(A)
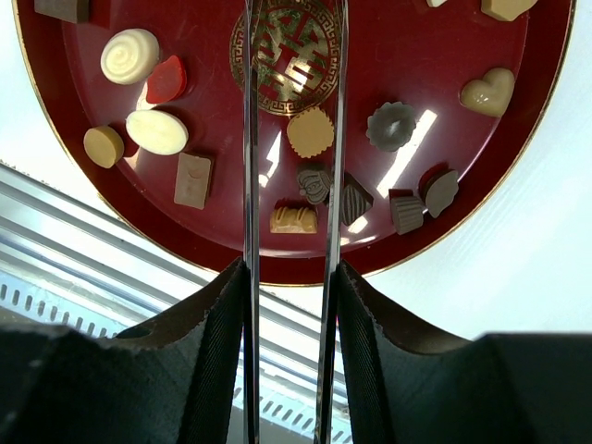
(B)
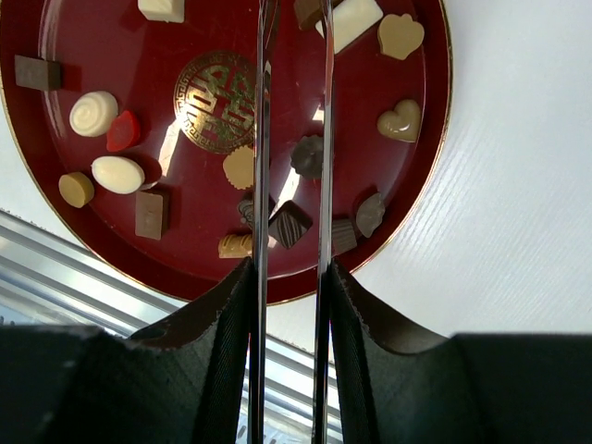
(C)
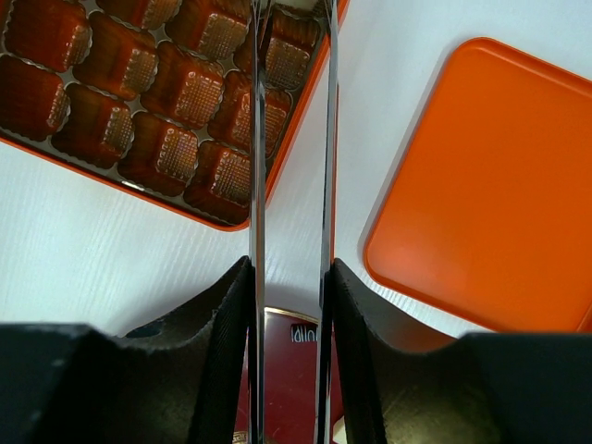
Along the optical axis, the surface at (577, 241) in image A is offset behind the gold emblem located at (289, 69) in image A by 3.7 centimetres.
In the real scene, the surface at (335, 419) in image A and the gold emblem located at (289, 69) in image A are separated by 31.1 centimetres, point to point.
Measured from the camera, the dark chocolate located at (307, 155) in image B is 23.9 centimetres away.
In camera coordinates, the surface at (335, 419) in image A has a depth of 34.4 centimetres.
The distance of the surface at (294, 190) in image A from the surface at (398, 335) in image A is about 18.7 centimetres.
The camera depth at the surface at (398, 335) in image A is 7.4 centimetres.
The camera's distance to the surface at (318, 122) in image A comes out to 21.6 centimetres.
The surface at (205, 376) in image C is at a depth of 6.8 centimetres.
